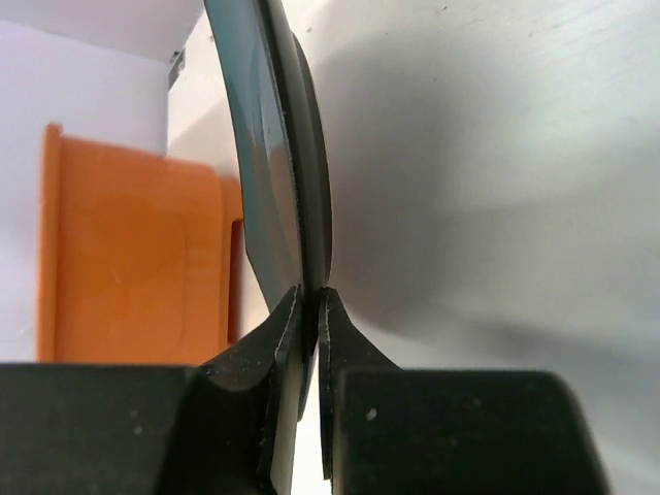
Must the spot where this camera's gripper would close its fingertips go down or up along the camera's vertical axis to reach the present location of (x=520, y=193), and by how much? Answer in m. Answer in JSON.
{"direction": "up", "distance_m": 0.041}

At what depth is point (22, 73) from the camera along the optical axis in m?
0.65

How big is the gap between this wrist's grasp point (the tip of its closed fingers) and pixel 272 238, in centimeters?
6.1

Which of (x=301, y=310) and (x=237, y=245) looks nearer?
(x=301, y=310)

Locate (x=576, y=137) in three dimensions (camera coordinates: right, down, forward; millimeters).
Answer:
(90, -42, 145)

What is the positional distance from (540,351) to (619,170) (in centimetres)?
7.0

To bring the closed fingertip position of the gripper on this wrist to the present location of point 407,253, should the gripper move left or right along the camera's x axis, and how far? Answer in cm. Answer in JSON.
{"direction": "right", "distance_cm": 4.8}

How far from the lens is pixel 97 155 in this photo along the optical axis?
1.099 ft

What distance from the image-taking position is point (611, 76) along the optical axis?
0.14 m

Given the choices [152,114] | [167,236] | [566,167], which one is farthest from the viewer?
[152,114]

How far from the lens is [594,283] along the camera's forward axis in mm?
139

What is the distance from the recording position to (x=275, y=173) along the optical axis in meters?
0.16

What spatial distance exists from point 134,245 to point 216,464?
1.072ft

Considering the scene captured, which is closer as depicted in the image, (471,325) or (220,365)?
(220,365)

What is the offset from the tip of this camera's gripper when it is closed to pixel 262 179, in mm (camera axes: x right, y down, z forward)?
(-26, -52, 44)

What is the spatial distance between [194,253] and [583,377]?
1.044ft

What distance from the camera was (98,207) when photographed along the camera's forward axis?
0.32m

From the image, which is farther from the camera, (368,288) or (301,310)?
(368,288)

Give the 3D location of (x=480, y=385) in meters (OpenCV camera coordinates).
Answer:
(0.013, 0.011, 0.034)

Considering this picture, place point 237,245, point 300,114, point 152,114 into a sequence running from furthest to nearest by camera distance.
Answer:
point 152,114 → point 237,245 → point 300,114

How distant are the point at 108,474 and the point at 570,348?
15.6cm

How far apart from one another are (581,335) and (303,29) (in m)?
0.29

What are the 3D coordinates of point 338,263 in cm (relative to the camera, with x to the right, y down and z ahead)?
(0.6, 0.6, 26.9)

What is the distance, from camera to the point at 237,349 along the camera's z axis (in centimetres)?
8.9

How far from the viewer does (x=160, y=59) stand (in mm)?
762

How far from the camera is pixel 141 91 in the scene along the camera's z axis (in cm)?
75.0

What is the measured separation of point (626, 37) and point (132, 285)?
1.145 feet
